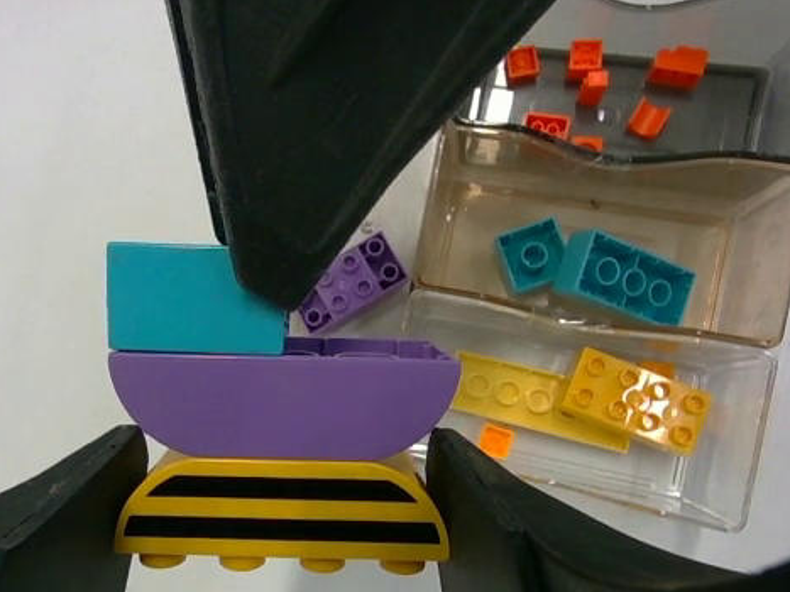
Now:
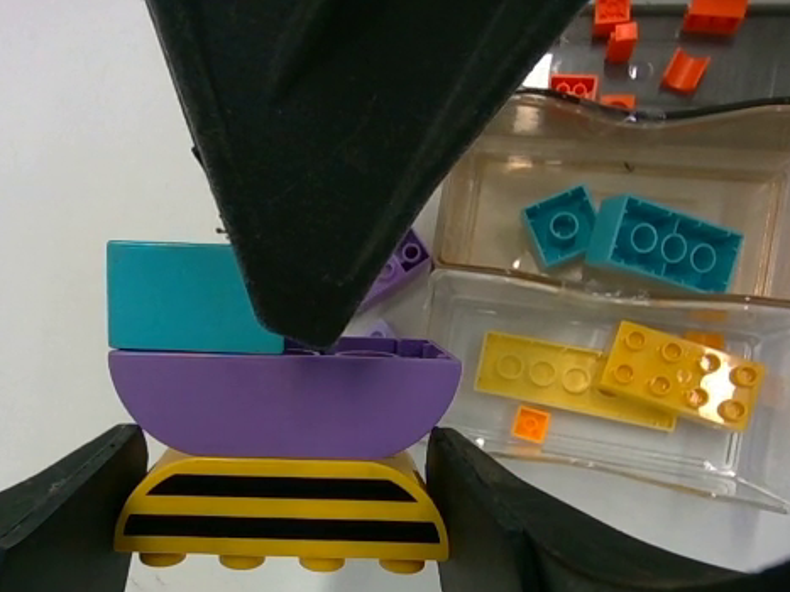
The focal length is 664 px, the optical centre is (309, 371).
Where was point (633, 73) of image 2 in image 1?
[601, 116]
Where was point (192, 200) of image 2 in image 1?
[176, 206]
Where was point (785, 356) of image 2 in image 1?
[729, 386]
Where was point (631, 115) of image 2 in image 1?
[601, 157]
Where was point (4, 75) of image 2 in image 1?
out of view
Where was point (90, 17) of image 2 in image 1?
[79, 20]
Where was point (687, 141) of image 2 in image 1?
[649, 183]
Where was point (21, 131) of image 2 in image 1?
[1, 127]
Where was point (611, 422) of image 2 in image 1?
[570, 442]
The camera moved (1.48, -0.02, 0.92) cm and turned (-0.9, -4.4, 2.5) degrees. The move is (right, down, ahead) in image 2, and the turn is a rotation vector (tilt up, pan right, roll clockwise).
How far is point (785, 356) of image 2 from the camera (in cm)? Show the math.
In image 1: (729, 386)
Lens distortion: too large to triangulate
Estimated depth ≈ 30.0 cm
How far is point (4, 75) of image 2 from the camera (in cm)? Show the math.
In image 1: out of view, so can't triangulate
Estimated depth ≈ 44.4 cm
